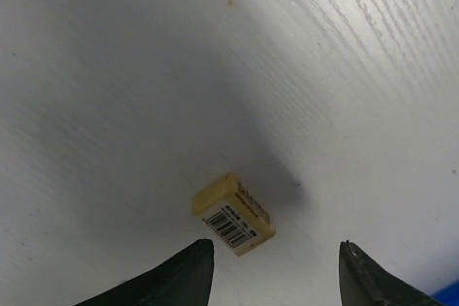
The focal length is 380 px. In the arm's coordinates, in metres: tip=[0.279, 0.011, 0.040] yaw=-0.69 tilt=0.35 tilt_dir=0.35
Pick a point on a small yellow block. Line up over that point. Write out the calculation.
Small yellow block: at (234, 213)
Where the gripper would land: (267, 217)
Offset right in the image ≈ -0.014 m
Offset up in the image ≈ 0.006 m
Image right, in the arm's axes = (cos(yaw), sin(yaw)) = (cos(-0.69), sin(-0.69)) = (0.771, -0.637)
Image up, in the arm's axes = (-sin(yaw), cos(yaw)) = (0.637, 0.771)
Move = offset right * image right + offset up * image up = -0.014 * (0.771, -0.637) + 0.006 * (0.637, 0.771) = (-0.007, 0.014) m
Goal = tip + move = (0.279, 0.011) + (-0.007, 0.014) = (0.272, 0.025) m
Length of the move = sqrt((-0.007)^2 + 0.014^2) = 0.016 m
Lined up already (within 0.02 m)? 0.016 < 0.02, so yes
